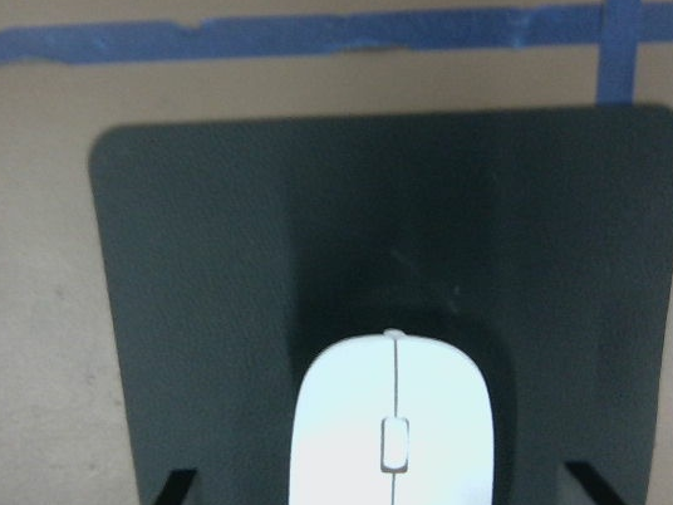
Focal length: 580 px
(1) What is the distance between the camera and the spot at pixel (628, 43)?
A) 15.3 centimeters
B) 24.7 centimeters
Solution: A
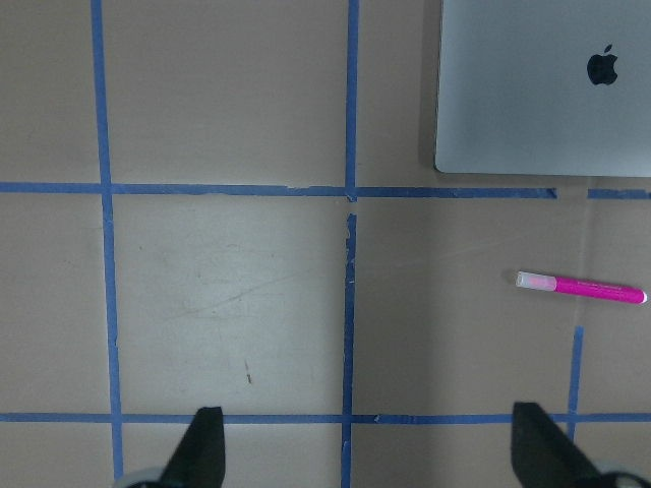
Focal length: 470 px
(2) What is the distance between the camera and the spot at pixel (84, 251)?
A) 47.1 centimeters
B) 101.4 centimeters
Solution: A
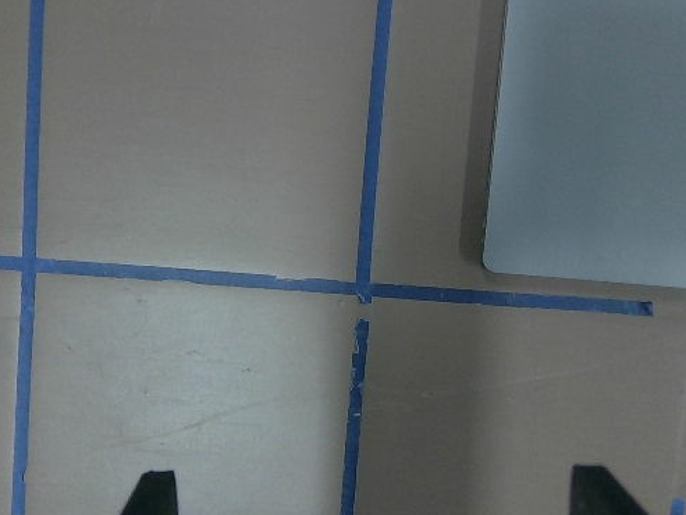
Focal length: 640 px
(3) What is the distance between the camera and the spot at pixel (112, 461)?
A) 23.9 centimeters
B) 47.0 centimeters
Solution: B
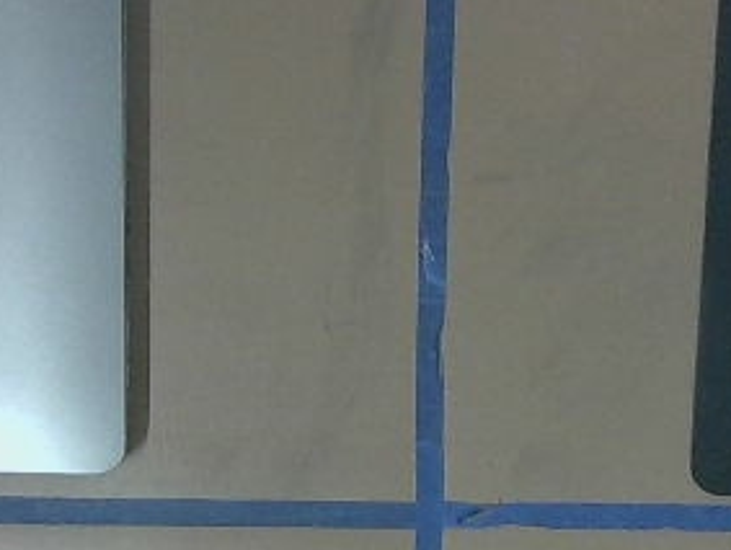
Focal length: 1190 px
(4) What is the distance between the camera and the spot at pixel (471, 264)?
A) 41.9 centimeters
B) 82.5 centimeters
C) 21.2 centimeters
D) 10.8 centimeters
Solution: A
